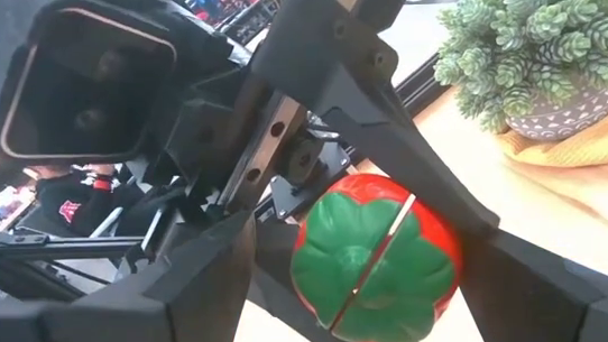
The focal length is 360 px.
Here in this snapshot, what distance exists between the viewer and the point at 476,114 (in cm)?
28.8

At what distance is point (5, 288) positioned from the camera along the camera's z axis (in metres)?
0.464

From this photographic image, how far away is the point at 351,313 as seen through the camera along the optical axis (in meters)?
0.085

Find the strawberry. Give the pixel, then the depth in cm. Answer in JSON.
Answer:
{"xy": [375, 262], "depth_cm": 8.1}

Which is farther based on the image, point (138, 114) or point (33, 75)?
point (138, 114)

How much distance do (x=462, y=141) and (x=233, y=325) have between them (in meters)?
0.365

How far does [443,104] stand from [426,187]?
412 millimetres

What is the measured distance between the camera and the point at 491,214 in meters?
0.090

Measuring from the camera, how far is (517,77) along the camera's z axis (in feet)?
0.803

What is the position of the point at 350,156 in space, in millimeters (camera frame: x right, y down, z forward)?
(64, -20, 495)

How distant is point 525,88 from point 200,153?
0.234 meters

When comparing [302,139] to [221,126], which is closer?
[221,126]

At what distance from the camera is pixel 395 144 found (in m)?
0.095

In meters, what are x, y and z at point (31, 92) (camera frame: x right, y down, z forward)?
(-0.067, -0.019, 0.091)

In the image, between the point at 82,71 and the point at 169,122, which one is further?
the point at 169,122

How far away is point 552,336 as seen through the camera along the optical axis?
0.214 ft

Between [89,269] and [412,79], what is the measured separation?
20.53 inches

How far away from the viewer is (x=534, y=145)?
0.966 feet
